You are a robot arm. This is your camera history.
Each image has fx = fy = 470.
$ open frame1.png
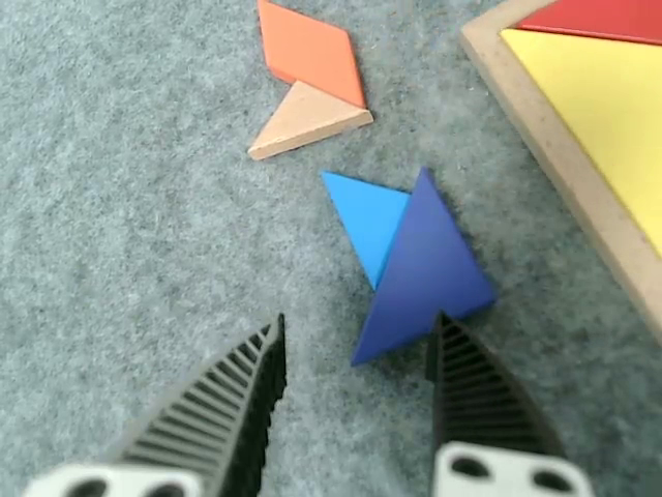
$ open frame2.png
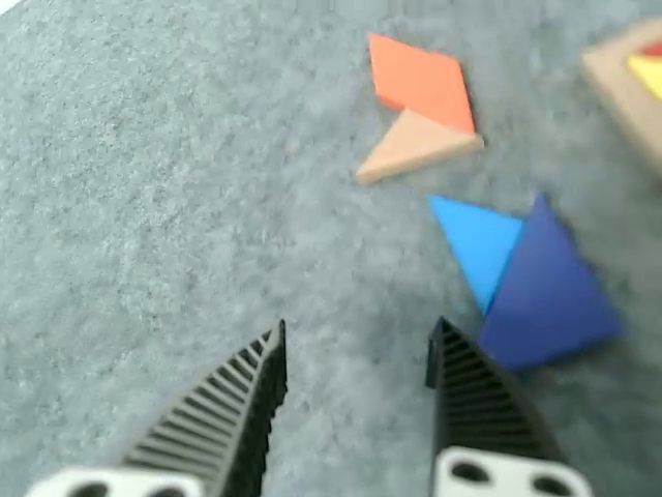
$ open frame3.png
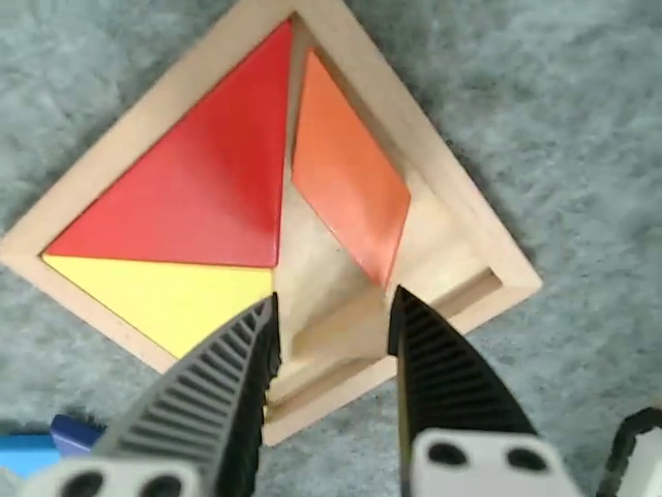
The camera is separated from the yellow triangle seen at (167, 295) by 14.5 centimetres.
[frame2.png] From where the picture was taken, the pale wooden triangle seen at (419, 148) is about 16.6 centimetres away.
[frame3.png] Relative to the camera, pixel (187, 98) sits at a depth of 10.8 centimetres.
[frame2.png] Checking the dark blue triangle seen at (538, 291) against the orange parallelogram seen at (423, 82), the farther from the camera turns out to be the orange parallelogram.
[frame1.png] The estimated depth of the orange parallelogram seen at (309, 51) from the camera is 16.9 centimetres.
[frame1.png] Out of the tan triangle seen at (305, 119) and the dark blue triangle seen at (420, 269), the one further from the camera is the tan triangle.
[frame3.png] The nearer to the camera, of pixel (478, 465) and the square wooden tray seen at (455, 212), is pixel (478, 465).
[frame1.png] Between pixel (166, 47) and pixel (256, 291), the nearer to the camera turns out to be pixel (256, 291).
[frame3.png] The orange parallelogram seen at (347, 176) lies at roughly 12.2 centimetres from the camera.
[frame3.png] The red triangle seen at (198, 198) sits 12.4 centimetres from the camera.
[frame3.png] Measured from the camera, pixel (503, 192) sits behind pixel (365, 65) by 2.2 centimetres.
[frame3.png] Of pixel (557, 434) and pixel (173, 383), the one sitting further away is pixel (557, 434).
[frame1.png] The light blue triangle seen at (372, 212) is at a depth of 14.4 centimetres.
